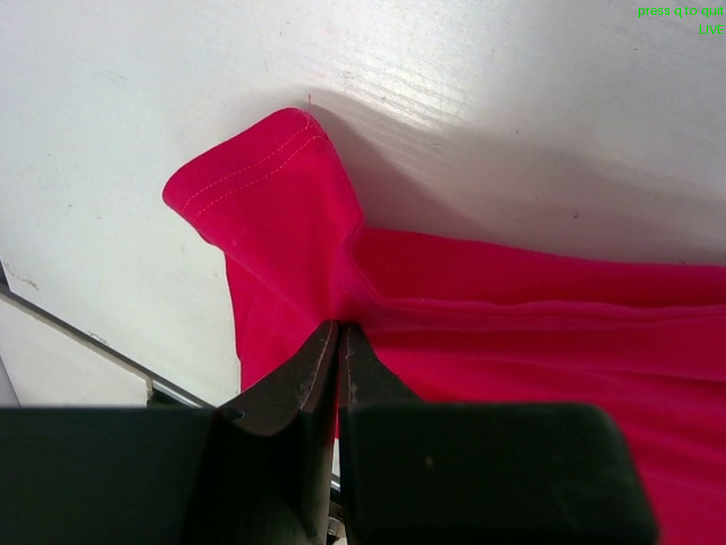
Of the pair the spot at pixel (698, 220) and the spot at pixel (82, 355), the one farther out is the spot at pixel (82, 355).
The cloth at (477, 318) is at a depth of 16.5 cm.
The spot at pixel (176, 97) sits 20.9 cm from the camera.
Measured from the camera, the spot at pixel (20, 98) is 24.9 cm away.
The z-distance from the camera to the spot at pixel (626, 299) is 15.8 cm.
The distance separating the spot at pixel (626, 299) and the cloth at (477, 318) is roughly 5.3 cm.
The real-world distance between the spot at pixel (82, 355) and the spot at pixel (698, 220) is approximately 43.6 cm.
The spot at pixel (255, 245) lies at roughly 19.2 cm from the camera.
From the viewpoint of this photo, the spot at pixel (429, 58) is 16.0 cm away.
